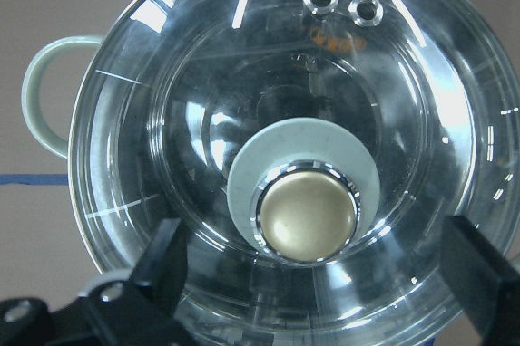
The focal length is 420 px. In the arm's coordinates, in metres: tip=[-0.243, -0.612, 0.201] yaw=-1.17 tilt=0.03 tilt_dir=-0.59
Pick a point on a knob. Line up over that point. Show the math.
Knob: at (309, 214)
Going straight down, the gripper lands at: (311, 228)
Gap right in the image: about -0.001 m
Gap up in the image: about 0.006 m
Image right, in the arm's axes = (cos(yaw), sin(yaw)) = (cos(-1.17), sin(-1.17)) = (0.390, -0.921)
Image up, in the arm's axes = (-sin(yaw), cos(yaw)) = (0.921, 0.390)
Move = gap right * image right + gap up * image up = -0.001 * (0.390, -0.921) + 0.006 * (0.921, 0.390) = (0.005, 0.003) m
Goal = tip + move = (-0.243, -0.612) + (0.005, 0.003) = (-0.238, -0.609) m
Distance to move = sqrt(0.005^2 + 0.003^2) = 0.006 m
Lined up to begin with (within 0.02 m)? 0.006 < 0.02, so yes
